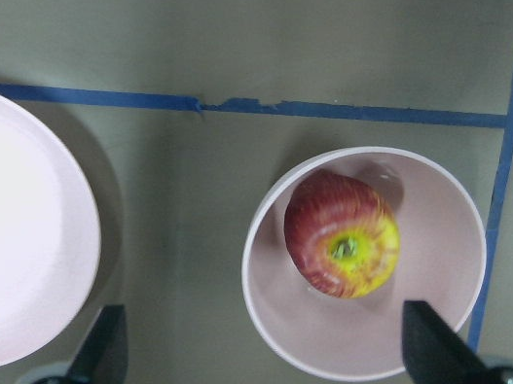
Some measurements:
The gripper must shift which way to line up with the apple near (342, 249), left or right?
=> right
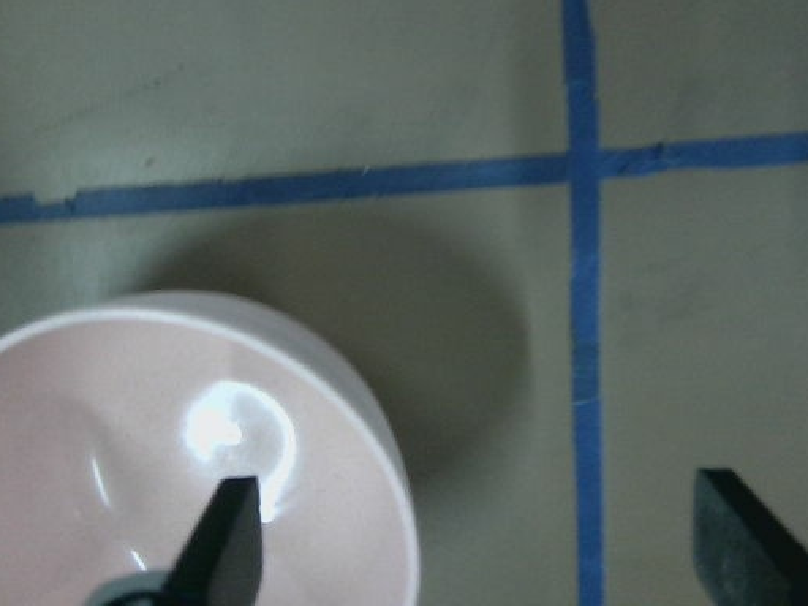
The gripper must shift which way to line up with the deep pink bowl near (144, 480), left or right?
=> left
